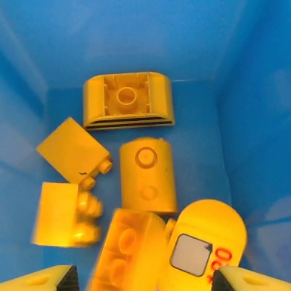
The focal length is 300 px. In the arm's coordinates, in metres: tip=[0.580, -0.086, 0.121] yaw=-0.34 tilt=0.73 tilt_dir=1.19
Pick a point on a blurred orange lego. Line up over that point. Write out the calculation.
Blurred orange lego: at (119, 278)
Spot straight below the gripper: (143, 272)
Error right in the image ≈ -0.011 m
Error up in the image ≈ -0.003 m
Image right, in the arm's axes = (cos(yaw), sin(yaw)) = (cos(-0.34), sin(-0.34)) = (0.943, -0.333)
Image up, in the arm's axes = (-sin(yaw), cos(yaw)) = (0.333, 0.943)
Move = error right · image right + error up · image up = -0.011 · (0.943, -0.333) + (-0.003) · (0.333, 0.943) = (-0.011, 0.001) m
Goal = tip + move = (0.580, -0.086) + (-0.011, 0.001) = (0.569, -0.085) m
Length of the move = √((-0.011)² + 0.001²) = 0.011 m
Lined up before the move (within 0.02 m)? 0.011 < 0.02, so yes
